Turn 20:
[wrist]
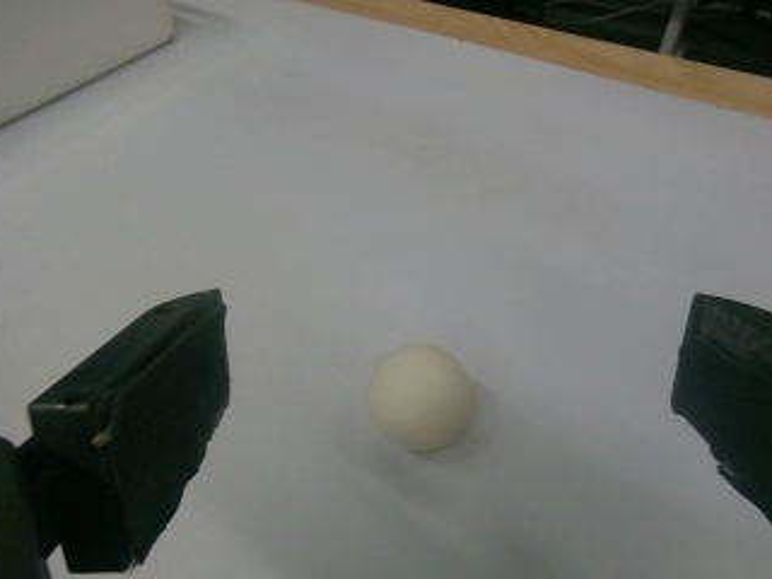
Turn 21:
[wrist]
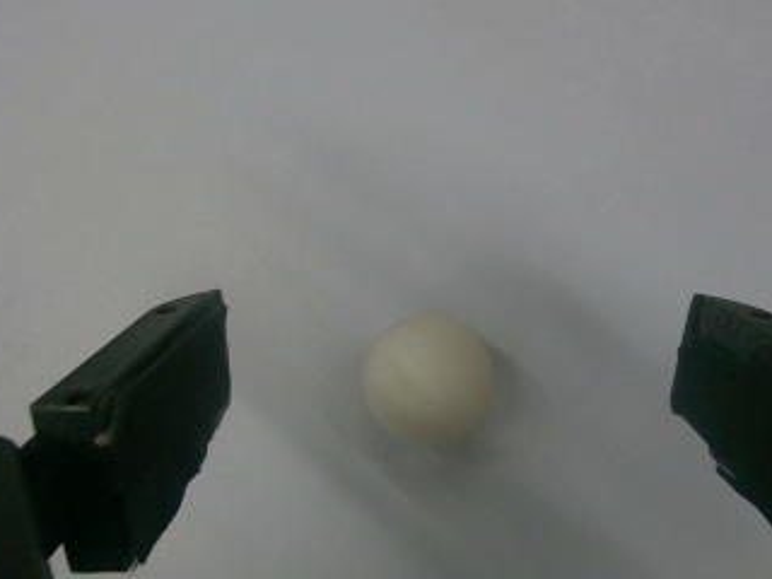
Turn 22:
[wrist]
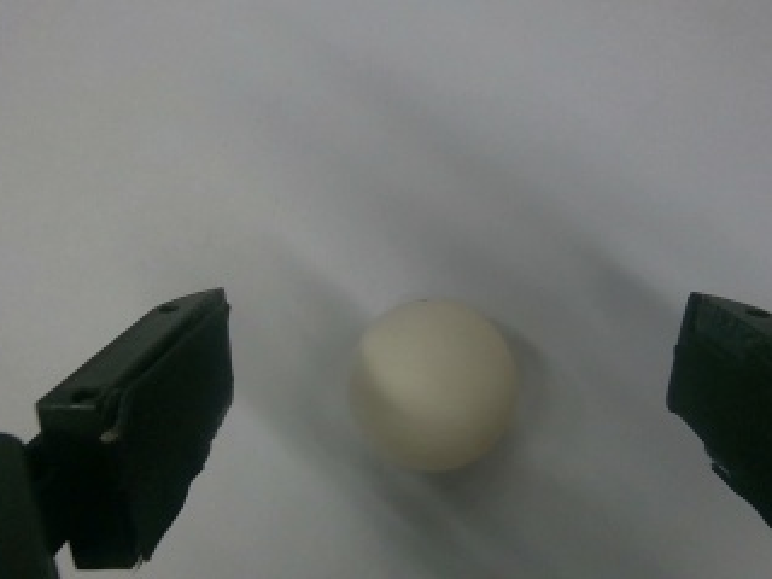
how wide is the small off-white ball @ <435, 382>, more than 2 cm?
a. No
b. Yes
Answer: b
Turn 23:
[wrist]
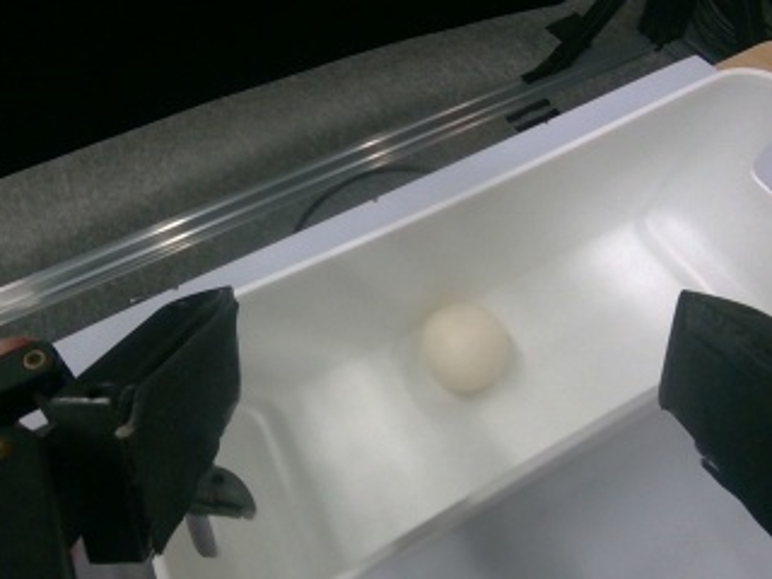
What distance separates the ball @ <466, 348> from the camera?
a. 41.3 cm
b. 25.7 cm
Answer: b
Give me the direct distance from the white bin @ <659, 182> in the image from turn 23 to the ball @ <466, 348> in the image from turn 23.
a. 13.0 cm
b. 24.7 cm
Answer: a
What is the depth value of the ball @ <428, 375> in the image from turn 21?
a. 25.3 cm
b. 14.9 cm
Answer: b
